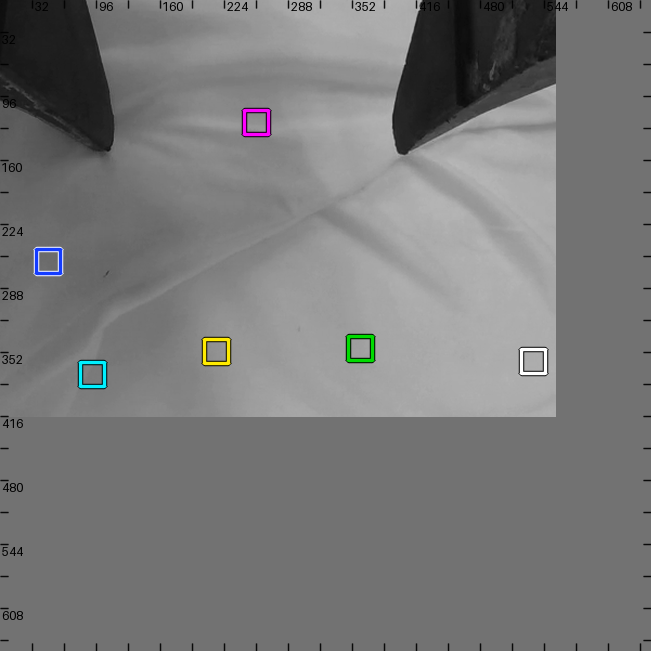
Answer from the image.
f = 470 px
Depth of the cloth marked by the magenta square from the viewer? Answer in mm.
182
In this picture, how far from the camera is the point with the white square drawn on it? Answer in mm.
246
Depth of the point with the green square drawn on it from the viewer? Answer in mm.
186
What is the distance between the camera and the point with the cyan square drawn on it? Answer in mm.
130
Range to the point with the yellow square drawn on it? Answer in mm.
152
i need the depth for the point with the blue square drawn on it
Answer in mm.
130
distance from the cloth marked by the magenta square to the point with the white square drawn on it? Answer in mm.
188
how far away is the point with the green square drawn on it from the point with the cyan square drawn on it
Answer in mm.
102
